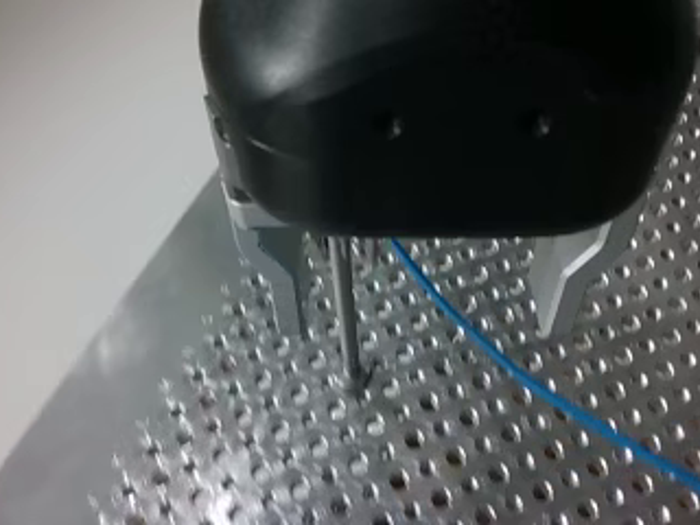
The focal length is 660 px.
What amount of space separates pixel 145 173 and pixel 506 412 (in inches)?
10.39

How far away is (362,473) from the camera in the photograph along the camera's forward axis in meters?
0.301

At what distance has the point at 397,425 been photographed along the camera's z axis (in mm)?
312

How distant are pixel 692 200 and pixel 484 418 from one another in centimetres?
18.3

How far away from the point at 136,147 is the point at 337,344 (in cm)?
20.3

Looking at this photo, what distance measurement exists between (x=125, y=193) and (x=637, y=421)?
316 millimetres

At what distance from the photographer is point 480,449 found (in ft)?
1.002

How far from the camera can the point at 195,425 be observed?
319 mm

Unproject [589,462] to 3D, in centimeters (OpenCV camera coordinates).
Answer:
(10.9, 9.1, 29.8)

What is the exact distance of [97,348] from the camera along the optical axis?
1.133 feet

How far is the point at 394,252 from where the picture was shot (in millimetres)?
359

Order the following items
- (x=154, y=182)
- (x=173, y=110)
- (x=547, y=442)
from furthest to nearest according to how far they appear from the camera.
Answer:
(x=173, y=110)
(x=154, y=182)
(x=547, y=442)

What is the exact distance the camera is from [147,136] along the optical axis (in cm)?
44.5

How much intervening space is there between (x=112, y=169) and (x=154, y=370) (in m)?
0.155

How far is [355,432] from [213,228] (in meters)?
0.149

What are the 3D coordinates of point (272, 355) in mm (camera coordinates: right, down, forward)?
(-39, 47, 337)

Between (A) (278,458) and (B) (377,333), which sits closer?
(A) (278,458)

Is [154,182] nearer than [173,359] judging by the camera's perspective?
No

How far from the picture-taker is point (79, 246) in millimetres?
395

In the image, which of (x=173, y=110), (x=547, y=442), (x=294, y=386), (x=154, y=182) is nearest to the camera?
(x=547, y=442)

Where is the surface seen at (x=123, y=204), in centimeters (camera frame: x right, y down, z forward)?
(-13.7, -3.5, 41.1)

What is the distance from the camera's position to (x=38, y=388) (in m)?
0.342

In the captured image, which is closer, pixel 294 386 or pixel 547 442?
pixel 547 442
